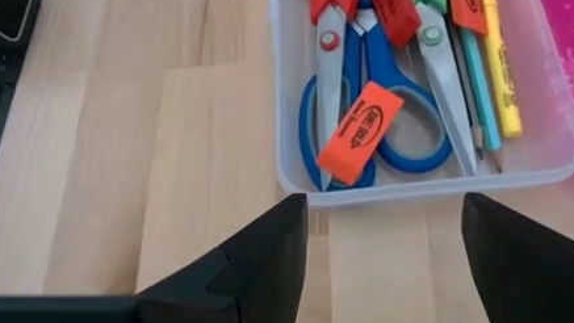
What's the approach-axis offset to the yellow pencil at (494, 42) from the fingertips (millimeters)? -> Approximately 133 millimeters.
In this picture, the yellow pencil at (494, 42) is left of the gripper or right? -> The answer is right.
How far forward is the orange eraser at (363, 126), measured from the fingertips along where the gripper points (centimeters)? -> 9.2 centimeters more.
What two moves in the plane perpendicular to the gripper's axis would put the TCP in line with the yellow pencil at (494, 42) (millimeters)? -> You'd move 69 millimeters to the right and 23 millimeters up.
